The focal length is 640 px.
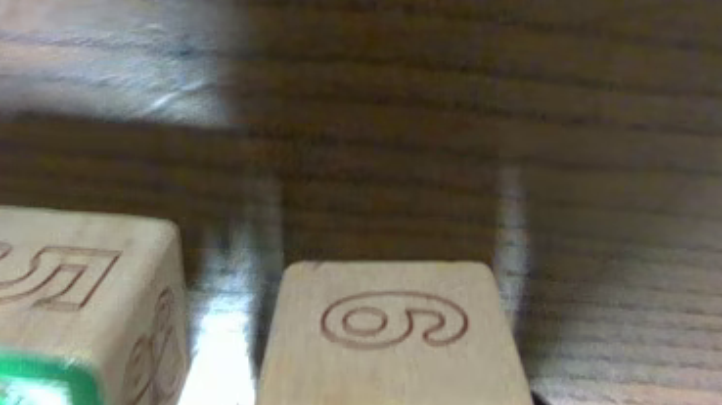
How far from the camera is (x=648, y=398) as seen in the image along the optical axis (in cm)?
10.1

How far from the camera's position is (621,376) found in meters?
0.10

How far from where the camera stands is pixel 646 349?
0.318 feet

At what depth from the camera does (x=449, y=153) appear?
84 mm

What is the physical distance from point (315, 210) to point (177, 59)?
0.03 metres

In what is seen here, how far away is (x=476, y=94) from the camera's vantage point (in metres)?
0.08

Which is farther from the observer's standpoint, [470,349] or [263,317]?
[263,317]

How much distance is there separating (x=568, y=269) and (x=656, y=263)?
13mm

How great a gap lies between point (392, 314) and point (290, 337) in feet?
0.04

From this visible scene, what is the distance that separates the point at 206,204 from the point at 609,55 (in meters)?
0.06

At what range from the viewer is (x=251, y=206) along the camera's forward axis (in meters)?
0.09

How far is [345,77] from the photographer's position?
8.0 centimetres

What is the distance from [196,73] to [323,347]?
0.04 metres

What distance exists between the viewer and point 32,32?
7.8cm

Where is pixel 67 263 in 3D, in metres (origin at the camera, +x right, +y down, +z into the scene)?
(-0.035, 0.007, 0.076)

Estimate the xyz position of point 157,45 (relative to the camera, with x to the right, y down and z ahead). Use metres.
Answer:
(-0.025, -0.019, 0.079)

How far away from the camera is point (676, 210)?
0.09 metres

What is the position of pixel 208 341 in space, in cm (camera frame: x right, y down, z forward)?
(-2.3, 2.1, 9.7)

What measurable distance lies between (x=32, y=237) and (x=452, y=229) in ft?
0.18
